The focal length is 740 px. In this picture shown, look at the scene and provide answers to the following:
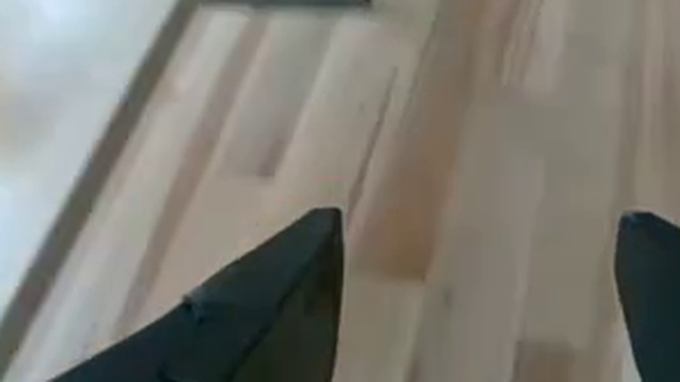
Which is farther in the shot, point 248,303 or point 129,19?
point 129,19

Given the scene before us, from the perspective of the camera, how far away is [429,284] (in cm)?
33.8

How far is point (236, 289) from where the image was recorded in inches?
3.16

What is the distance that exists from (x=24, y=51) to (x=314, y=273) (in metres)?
0.218

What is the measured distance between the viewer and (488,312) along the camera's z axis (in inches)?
12.74

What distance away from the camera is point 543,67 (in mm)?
385

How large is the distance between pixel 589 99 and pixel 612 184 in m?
0.052

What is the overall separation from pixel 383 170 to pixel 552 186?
0.086 m

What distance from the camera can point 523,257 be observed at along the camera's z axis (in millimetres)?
332

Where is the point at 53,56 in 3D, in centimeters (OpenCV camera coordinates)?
(-9.7, -4.7, 26.2)

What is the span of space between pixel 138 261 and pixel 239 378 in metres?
0.338

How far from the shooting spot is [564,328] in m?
0.310

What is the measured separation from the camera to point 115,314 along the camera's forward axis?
37.6 centimetres

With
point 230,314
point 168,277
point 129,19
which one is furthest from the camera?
point 168,277

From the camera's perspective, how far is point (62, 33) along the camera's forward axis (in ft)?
0.879

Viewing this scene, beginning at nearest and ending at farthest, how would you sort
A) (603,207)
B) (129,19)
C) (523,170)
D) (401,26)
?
(129,19), (603,207), (523,170), (401,26)

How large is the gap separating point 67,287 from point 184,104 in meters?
0.119

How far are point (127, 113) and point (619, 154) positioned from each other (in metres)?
0.225

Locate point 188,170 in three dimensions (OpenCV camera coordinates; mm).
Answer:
(-80, -12, 413)

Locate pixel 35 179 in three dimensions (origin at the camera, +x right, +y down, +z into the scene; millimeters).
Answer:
(-89, -4, 232)

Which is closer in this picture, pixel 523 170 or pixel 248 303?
pixel 248 303

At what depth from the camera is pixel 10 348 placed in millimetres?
212
